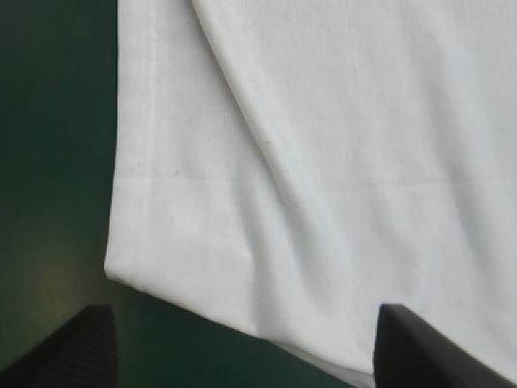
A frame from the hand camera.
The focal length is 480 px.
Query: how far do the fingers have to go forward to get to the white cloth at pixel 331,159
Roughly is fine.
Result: around 17 centimetres
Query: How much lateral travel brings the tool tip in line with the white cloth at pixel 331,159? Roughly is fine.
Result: right: 5 centimetres
